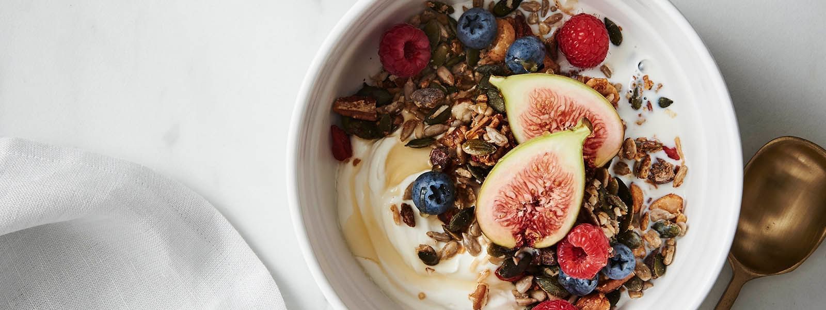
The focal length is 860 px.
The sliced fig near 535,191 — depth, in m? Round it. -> 0.31 m
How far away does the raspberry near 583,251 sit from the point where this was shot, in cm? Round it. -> 31 cm
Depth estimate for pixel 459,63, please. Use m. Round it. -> 0.33 m
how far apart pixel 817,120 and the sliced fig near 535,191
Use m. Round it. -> 0.12 m
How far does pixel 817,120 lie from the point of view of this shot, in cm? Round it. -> 34 cm
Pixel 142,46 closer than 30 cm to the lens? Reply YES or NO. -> NO
